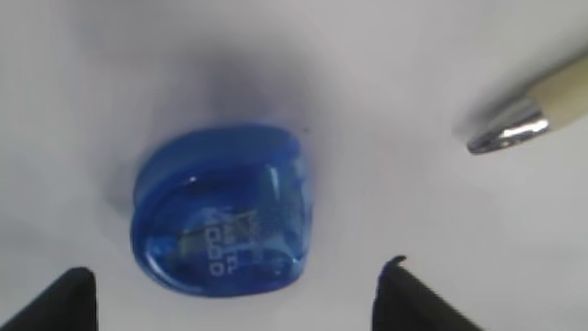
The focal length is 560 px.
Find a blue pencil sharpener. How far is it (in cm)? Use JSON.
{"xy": [226, 206], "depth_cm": 11.4}
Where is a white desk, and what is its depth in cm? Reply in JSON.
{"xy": [0, 43], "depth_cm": 11.4}
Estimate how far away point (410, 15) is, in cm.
12.0
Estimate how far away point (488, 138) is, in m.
0.129
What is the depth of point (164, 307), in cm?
15.1
